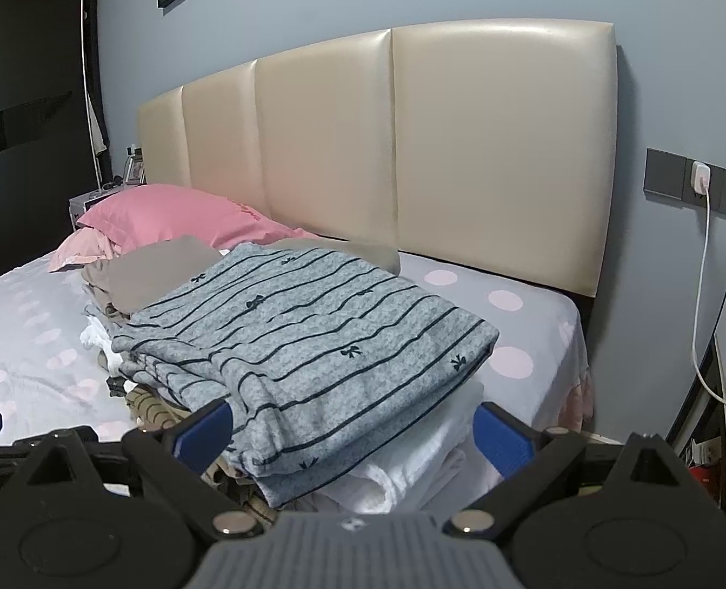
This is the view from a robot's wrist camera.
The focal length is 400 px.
the spot at pixel (102, 86) or the spot at pixel (252, 8) farther away:
spot at pixel (102, 86)
distance camera to the spot at pixel (693, 444) (centimetres):
69
the spot at pixel (148, 109) range from camera (centimetres):
146
point-to-point distance the spot at pixel (554, 333)–the spot at pixel (102, 86) (centimetres):
261
measured depth of the spot at pixel (683, 312) (centimetres):
66
